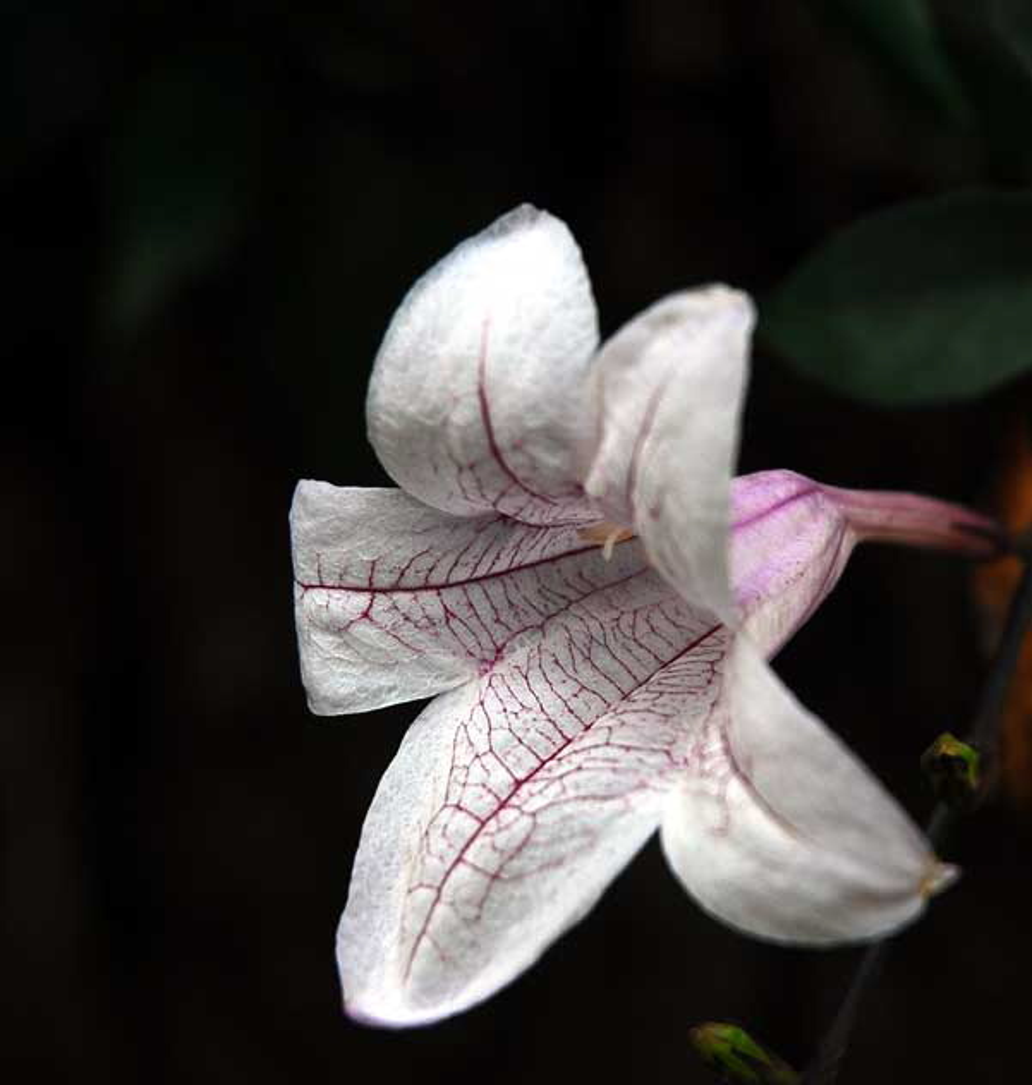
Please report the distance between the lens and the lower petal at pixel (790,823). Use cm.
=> Approx. 12.1 cm
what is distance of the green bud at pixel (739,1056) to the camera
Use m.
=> Approx. 0.137 m
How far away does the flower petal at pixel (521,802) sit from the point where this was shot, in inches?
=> Approx. 5.4 in
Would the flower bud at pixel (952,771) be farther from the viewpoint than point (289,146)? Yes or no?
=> No
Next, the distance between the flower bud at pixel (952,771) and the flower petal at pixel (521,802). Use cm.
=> Approx. 2.4 cm
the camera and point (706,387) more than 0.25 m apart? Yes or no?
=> No
